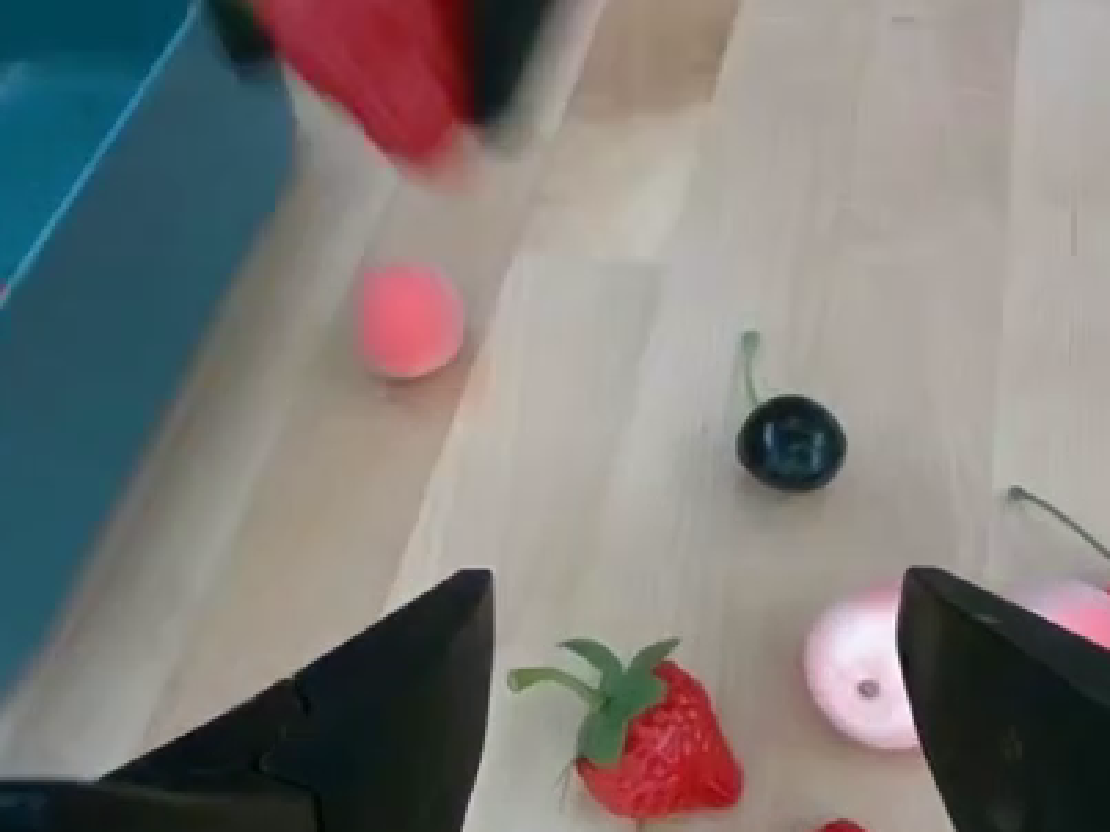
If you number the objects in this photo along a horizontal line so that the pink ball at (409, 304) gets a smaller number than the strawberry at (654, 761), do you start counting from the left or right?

Left

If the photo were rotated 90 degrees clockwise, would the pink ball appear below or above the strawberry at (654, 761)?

Above

